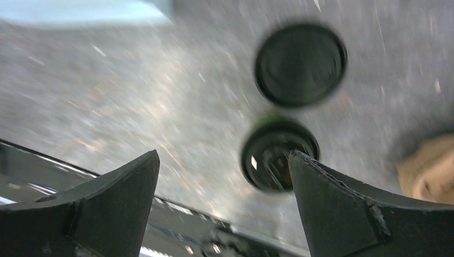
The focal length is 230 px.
1. Going to the brown cup carrier after the lid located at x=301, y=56, would the gripper head left or right?
right
2. Would nudging the lid a little to the left in the camera's view make the gap between the lid and the gripper larger or smaller?
smaller
3. To slide the brown cup carrier toward the centre of the photo, which side of it should you push on, right or left?
right
4. Measuring in pixels up from the bottom edge of the photo, is the brown cup carrier at a lesser height than the lid?
yes
5. After rotating the image 180 degrees, would the brown cup carrier be shown higher than the lid?
yes
